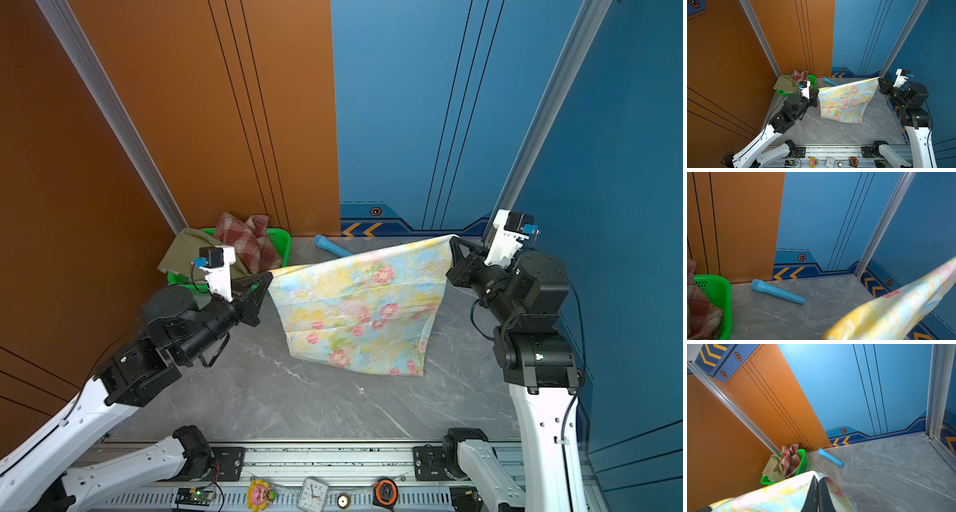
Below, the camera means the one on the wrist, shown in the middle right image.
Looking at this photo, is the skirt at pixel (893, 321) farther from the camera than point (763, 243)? no
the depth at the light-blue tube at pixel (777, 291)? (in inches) 24.0 in from the camera.
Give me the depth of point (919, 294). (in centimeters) Its depth is about 15.4 cm.
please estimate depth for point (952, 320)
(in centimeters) That's 54.6 cm.
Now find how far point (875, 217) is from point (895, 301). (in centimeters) 77.0 cm or so.
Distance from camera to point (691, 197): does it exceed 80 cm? no
